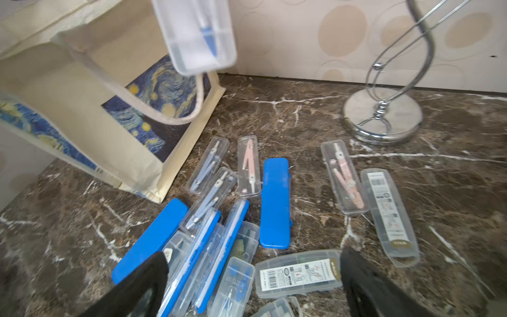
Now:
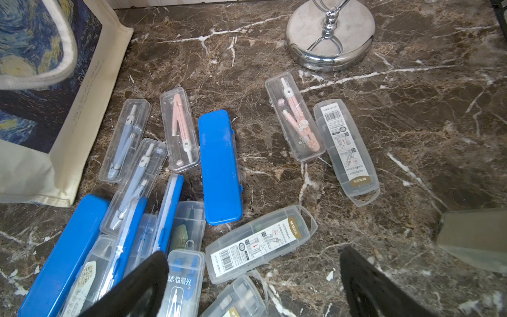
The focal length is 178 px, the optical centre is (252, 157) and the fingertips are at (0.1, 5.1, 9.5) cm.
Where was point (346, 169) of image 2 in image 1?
[387, 230]
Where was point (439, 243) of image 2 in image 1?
out of view
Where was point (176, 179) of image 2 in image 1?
[244, 202]
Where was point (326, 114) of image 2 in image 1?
[372, 179]
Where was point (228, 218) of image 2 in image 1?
[277, 245]
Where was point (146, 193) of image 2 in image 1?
[216, 208]
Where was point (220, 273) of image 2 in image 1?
[265, 288]
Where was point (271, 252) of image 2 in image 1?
[311, 284]
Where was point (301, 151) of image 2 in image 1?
[346, 205]
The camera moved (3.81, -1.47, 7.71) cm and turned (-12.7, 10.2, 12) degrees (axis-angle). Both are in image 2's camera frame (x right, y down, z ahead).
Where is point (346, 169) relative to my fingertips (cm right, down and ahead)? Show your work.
Match in image 1: (387, 230)
Lens distortion: small
Without the rotation = (387, 230) rotated by (12.7, -10.2, -12) degrees = (345, 160)
Shift in y = 160 - 169 = -9 px, too small to triangulate
Depth by eye ~ 22.2 cm
Right of the camera = (x - centre x) * depth / focal length = (346 - 252) * 22.2 / 178 = 11.7 cm
Down from the camera = (y - centre y) * depth / focal length = (169 - 157) * 22.2 / 178 = 1.5 cm
From the fingertips = (right, down, depth) - fingertips = (11.7, 1.5, 22.2) - (0.1, 5.1, 9.5) = (11.6, -3.6, 12.7) cm
If I closed now, would that point be between the fingertips? no
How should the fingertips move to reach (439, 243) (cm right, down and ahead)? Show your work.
Match in image 1: out of view, so can't triangulate
Depth by eye ~ 19.6 cm
Right of the camera ~ 20.7 cm
Down from the camera ~ 8.9 cm
From the fingertips = (right, down, depth) - fingertips = (20.7, 8.9, 19.6) - (0.1, 5.1, 9.5) = (20.6, 3.8, 10.1) cm
If I closed now, would that point be between the fingertips? no
